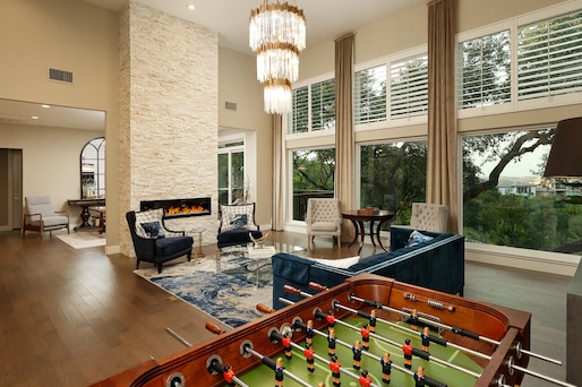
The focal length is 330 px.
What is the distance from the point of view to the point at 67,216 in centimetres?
804

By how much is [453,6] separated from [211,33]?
4548 millimetres

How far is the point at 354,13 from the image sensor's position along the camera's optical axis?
5964 millimetres

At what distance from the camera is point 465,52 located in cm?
537

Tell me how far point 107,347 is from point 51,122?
26.1ft

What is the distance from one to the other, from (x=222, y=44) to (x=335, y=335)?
7.43m

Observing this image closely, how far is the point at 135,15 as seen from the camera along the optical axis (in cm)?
550

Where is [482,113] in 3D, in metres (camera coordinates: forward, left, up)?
(5.16, -3.06, 1.29)

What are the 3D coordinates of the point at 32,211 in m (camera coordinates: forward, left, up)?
(7.83, 6.25, -0.41)

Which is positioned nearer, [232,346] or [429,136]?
[232,346]

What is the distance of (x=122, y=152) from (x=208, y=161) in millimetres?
1606

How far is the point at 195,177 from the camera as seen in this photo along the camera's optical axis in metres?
6.52

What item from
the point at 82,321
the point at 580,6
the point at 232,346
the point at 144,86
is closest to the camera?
the point at 232,346

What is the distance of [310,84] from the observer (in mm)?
7730

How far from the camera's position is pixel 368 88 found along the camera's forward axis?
22.1 feet

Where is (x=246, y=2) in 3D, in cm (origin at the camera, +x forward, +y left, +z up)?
(554, 79, 336)

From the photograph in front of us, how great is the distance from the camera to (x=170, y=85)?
19.8 feet

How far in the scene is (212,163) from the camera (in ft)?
22.2

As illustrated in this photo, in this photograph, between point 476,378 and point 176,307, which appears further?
point 176,307

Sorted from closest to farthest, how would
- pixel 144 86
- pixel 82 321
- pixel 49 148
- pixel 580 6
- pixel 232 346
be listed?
pixel 232 346 < pixel 82 321 < pixel 580 6 < pixel 144 86 < pixel 49 148

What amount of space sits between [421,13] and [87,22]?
589 cm

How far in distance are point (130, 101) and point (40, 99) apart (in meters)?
1.30

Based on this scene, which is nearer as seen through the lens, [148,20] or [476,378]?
[476,378]
